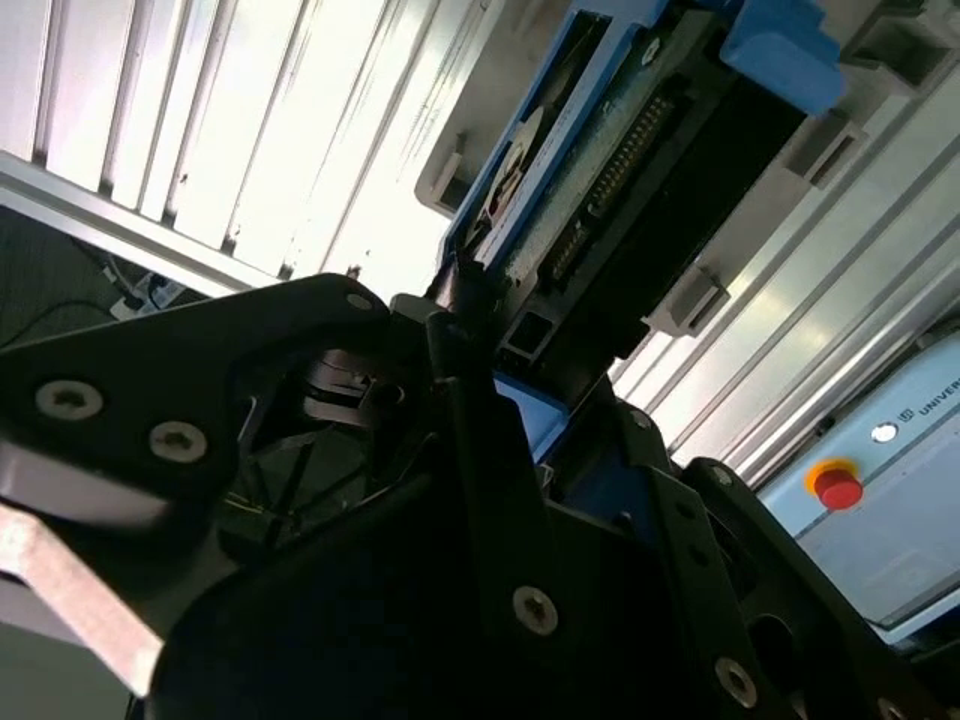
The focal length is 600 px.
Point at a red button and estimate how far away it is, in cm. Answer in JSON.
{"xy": [837, 488], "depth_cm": 41.8}
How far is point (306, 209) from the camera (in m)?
0.378
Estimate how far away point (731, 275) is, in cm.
38.4
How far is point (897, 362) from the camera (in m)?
0.416
